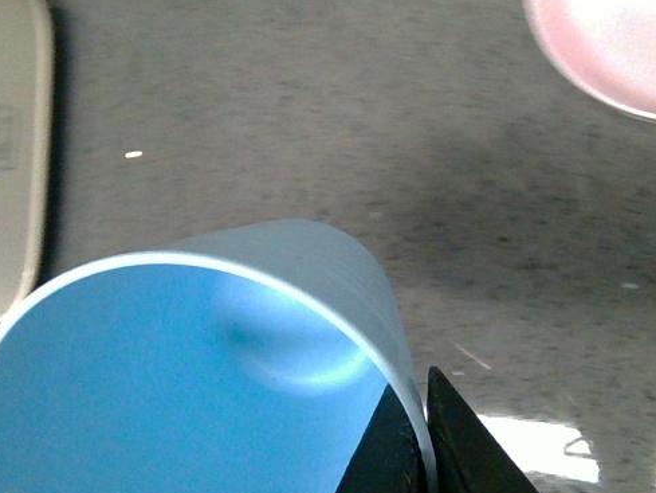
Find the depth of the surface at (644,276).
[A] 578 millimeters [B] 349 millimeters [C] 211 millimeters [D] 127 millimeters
C
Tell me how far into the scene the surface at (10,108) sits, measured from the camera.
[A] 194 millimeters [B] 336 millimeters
B
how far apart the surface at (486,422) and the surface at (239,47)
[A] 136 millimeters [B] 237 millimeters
B
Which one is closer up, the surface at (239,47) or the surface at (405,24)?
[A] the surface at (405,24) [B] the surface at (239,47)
A
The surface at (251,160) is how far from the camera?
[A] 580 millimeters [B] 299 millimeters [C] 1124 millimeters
B
